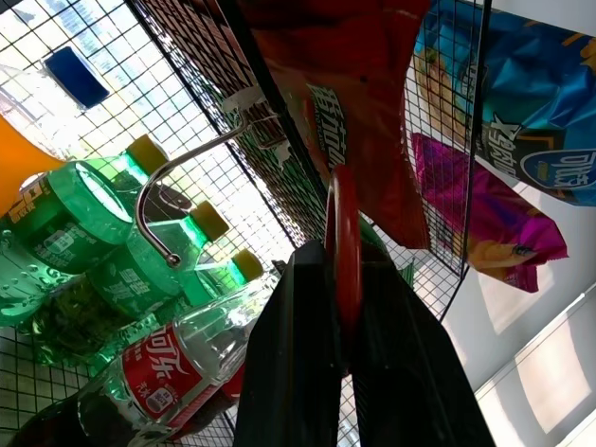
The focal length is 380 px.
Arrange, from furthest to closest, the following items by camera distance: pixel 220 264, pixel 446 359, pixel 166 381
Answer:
pixel 220 264
pixel 166 381
pixel 446 359

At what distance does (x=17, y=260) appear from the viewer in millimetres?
219

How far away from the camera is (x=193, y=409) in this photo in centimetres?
21.5

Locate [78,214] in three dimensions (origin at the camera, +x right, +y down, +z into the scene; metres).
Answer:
(-0.131, -0.005, 0.223)

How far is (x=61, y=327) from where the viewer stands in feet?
0.882

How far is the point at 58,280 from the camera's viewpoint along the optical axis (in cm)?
23.8

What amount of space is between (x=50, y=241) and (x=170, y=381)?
10.9 cm

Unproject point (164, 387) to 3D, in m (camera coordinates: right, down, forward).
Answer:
(-0.074, 0.091, 0.206)

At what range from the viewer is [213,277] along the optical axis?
1.087ft

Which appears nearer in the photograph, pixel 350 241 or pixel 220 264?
pixel 350 241

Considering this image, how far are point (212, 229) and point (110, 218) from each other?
0.084 m

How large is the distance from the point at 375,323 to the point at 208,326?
6.92 inches

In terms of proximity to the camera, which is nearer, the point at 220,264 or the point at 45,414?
the point at 45,414

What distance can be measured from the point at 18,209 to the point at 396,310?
9.06 inches

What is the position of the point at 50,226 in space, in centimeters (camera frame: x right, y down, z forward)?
(-14.4, 0.2, 21.8)

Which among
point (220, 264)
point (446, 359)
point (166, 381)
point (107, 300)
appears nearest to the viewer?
point (446, 359)

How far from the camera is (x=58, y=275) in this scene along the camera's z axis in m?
0.234

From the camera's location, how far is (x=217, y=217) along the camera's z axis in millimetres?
309

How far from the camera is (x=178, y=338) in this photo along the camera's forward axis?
21.4cm

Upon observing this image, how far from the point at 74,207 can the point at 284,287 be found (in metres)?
0.199

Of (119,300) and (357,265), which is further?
(119,300)

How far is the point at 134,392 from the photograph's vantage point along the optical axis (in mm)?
208

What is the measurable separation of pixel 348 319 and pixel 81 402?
224 mm
